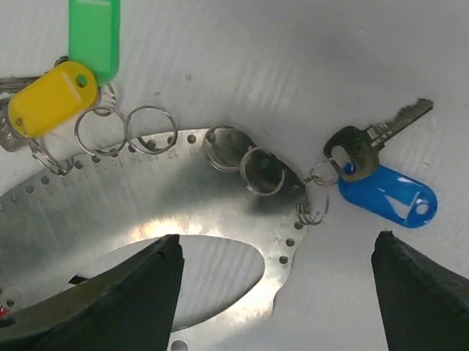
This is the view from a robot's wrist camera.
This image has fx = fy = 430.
(1) If the yellow tag at (59, 94) rolls and bumps the blue tag at (392, 195), does the blue tag at (392, 195) get pushed right or left as the camera sees it?
Solution: Right.
(2) If this photo were rotated 180 degrees, would the yellow tag at (59, 94) end up to the right or left of the blue tag at (392, 195)?
Solution: Right.
(3) Pulling the silver plate at (130, 198) toward the side edge of the photo it's closest to: left or right?
Solution: Left.
(4) In pixel coordinates where y counts downward from the top row, which of the yellow tag at (59, 94) or the blue tag at (392, 195) has the larger y value?
Solution: The blue tag.
